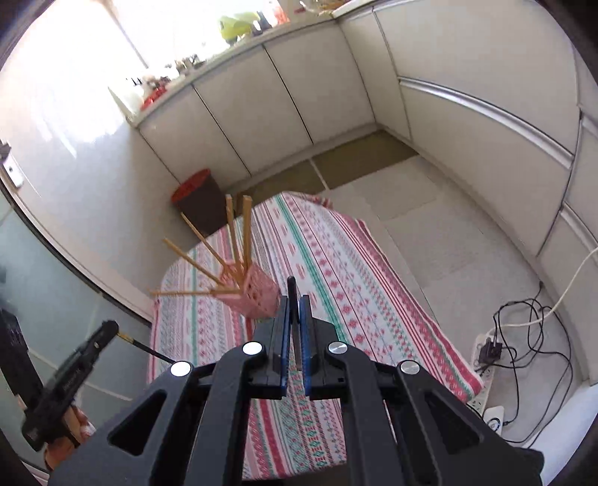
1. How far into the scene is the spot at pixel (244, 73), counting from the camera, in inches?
33.8 inches or so.
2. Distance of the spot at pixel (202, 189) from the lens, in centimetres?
I'd say 100.4 centimetres.
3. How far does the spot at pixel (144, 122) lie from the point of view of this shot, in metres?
I'd estimate 0.906 metres.
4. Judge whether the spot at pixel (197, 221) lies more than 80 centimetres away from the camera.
Yes
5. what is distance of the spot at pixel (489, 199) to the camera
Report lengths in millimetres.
I'd say 503 millimetres.
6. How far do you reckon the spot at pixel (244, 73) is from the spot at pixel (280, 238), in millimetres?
That's roughly 898 millimetres.
